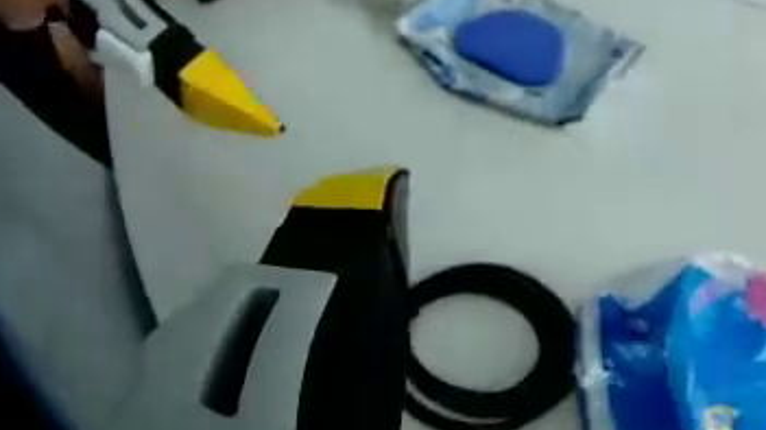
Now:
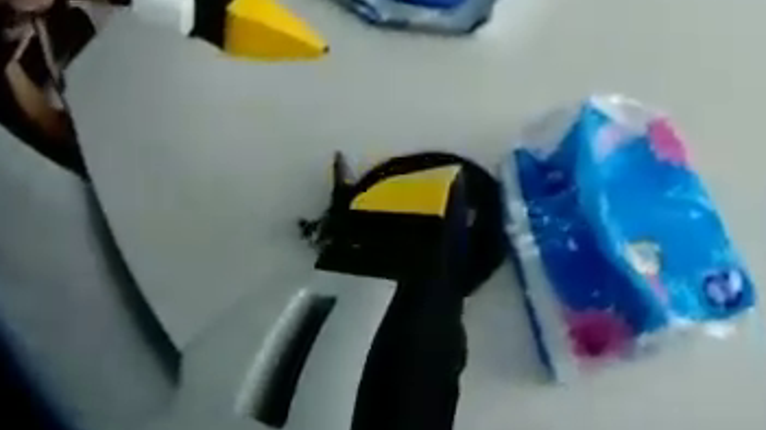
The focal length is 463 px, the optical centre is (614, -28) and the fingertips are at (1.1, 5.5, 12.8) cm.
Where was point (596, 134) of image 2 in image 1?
[694, 292]
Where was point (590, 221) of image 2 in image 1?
[671, 382]
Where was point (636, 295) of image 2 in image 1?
out of view
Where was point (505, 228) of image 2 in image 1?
[575, 369]
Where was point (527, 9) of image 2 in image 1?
[625, 105]
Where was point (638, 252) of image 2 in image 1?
[714, 416]
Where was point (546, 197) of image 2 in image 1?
[625, 344]
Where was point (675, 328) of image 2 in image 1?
out of view
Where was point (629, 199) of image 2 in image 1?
[716, 362]
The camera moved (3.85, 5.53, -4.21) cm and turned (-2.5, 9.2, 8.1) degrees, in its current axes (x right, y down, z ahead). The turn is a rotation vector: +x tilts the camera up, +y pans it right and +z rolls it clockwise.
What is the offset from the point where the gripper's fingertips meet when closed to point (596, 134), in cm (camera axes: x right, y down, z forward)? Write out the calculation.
Same point in image 1: (694, 292)
Lens distortion: too large to triangulate
Depth by eye ≈ 23.1 cm
Right of the camera ≈ -0.9 cm
Down from the camera ≈ 8.4 cm
From the fingertips = (right, down, depth) − fingertips = (-0.9, 8.4, 23.1) − (1.1, 5.5, 12.8) = (-2.0, 2.9, 10.3) cm
Would the fingertips close on that exact spot? no
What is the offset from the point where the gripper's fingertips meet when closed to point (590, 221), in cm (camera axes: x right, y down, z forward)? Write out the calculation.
Same point in image 1: (671, 382)
Lens distortion: too large to triangulate
Depth by eye ≈ 19.1 cm
Right of the camera ≈ -1.1 cm
Down from the camera ≈ 11.5 cm
From the fingertips = (right, down, depth) − fingertips = (-1.1, 11.5, 19.1) − (1.1, 5.5, 12.8) = (-2.2, 6.0, 6.3) cm
Would the fingertips close on that exact spot? no
